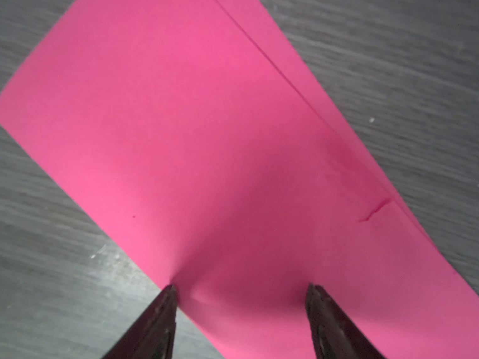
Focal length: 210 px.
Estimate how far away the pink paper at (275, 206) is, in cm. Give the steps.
Actual span ≈ 10.2 cm
Edges: (179, 299), (352, 132)
Span in the image = √((352 - 179)² + (299 - 132)²) = 240 px
Depth = focal length × actual span / span in the image = 210 × 10.2 / 240 = 8.9 cm
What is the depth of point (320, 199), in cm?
9.0
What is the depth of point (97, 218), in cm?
9.4
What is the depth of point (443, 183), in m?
0.089
